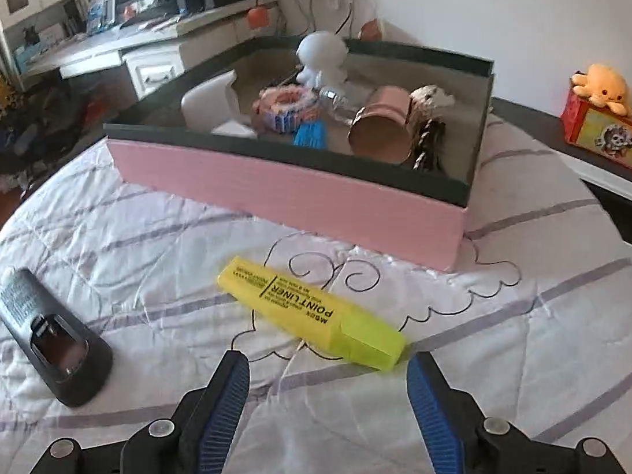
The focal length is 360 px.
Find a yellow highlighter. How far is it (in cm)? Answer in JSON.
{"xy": [310, 310], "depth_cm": 16.4}
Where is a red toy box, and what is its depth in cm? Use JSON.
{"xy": [610, 134], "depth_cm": 74.0}
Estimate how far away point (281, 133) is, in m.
0.286
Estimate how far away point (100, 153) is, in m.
0.313
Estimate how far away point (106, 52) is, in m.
0.919
